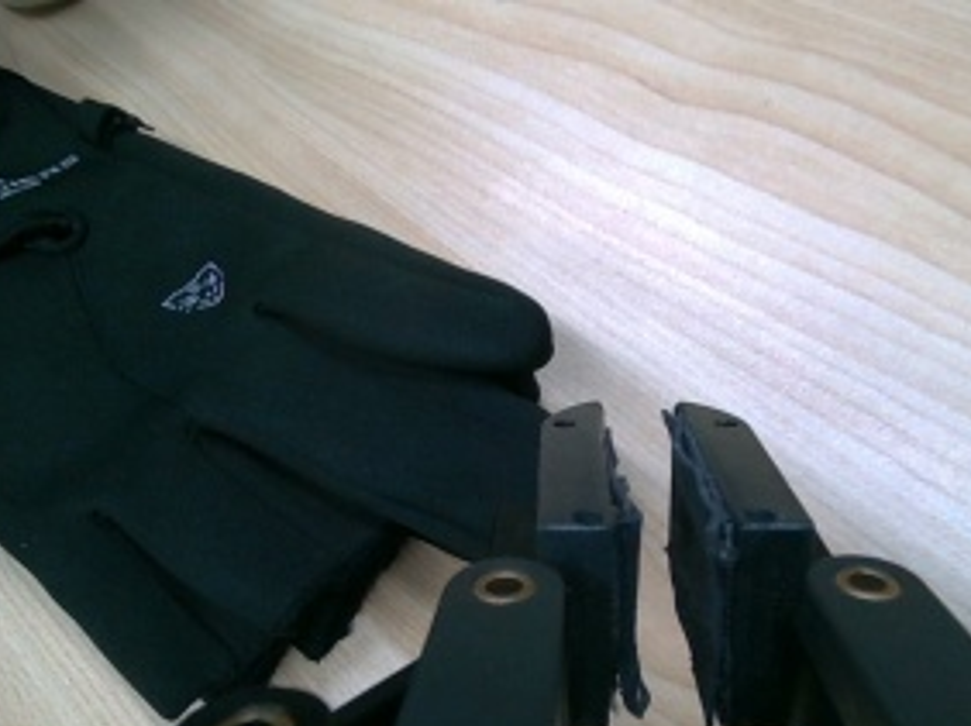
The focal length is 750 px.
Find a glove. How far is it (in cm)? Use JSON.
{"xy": [201, 387], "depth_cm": 16.3}
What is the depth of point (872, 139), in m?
0.181
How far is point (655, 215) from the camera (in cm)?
18.4
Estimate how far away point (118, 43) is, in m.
0.252
